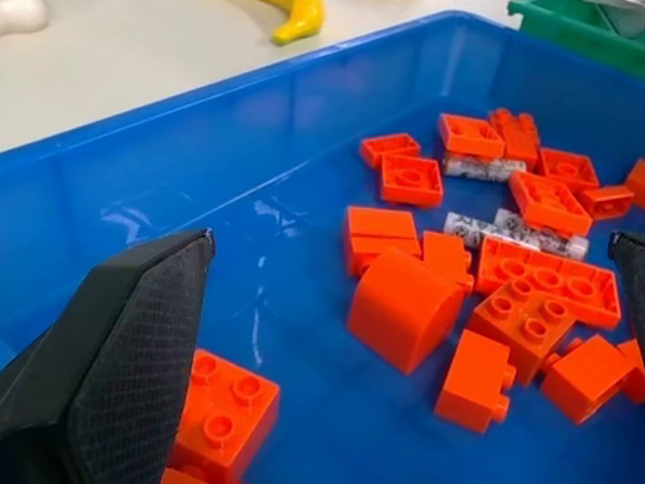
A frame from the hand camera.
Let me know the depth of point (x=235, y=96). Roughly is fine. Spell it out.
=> twenty-five centimetres
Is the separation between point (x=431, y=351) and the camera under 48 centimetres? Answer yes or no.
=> yes
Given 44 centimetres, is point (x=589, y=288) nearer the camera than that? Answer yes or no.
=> yes
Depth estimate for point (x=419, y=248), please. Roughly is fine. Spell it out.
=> twenty-five centimetres
